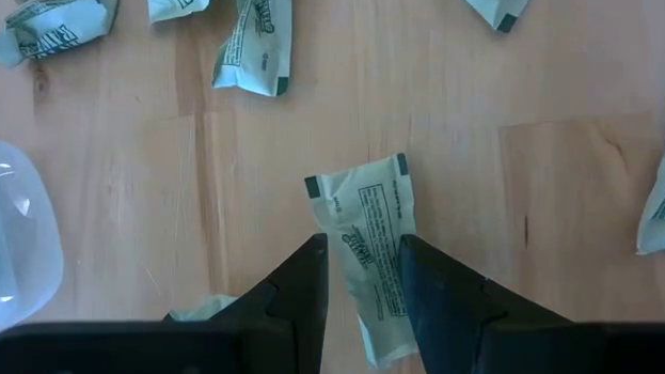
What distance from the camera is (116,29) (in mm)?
135

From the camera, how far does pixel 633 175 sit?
0.102m

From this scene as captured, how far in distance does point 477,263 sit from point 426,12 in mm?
84

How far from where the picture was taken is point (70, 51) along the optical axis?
138 mm

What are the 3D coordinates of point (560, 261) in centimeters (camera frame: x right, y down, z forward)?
(7.0, 2.3, 10.5)

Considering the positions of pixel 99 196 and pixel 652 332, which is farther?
pixel 99 196

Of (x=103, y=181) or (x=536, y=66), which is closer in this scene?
(x=536, y=66)

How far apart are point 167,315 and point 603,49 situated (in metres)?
0.170

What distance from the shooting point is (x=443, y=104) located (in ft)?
0.369

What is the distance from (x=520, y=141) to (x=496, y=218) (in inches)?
1.00

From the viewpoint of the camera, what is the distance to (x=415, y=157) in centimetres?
11.3

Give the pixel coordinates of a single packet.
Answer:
(369,212)

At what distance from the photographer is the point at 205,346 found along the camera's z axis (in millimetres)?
35

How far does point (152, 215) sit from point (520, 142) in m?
0.131

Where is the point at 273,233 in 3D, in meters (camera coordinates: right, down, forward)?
(-0.020, 0.016, 0.120)

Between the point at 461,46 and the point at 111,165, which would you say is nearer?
the point at 461,46

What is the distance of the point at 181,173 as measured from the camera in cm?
12.7

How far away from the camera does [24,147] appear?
14.0cm
